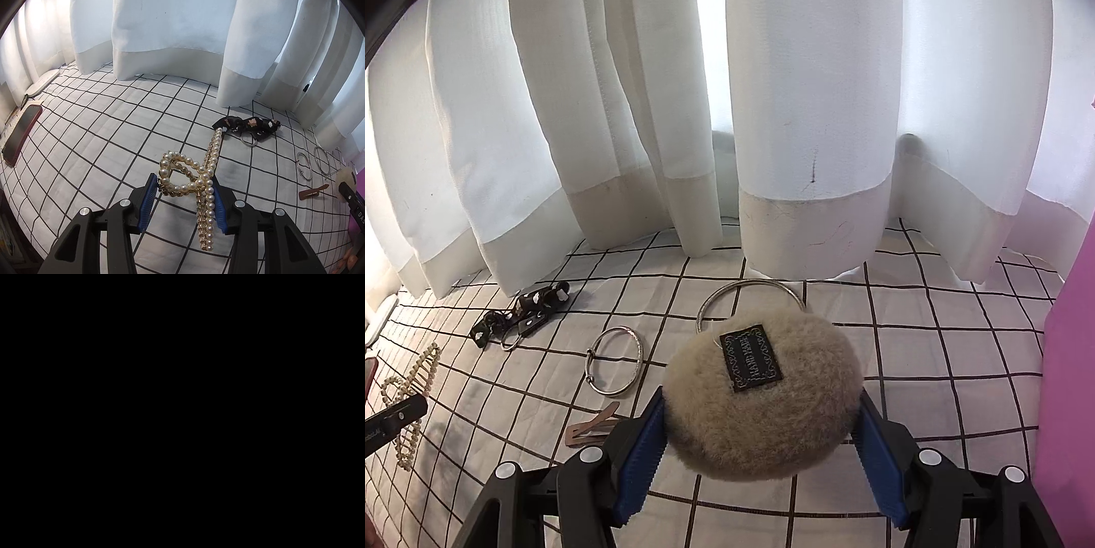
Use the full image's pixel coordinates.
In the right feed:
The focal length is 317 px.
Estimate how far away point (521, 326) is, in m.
0.213
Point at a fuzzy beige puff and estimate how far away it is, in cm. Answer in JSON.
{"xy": [759, 406], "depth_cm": 9.6}
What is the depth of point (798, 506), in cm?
12.9
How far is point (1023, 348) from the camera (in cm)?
16.9
